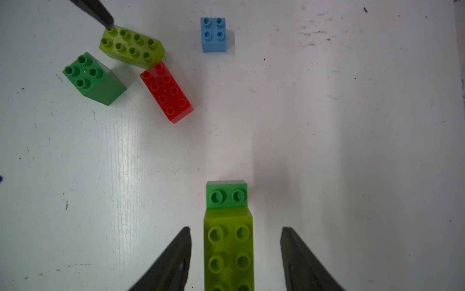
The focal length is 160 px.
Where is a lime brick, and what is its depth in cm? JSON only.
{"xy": [126, 45], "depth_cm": 19.6}
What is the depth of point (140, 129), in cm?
21.1
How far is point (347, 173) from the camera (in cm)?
23.9
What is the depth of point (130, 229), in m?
0.20
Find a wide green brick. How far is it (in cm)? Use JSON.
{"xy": [91, 77], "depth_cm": 17.2}
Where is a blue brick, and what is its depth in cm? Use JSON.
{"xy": [213, 25], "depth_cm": 20.8}
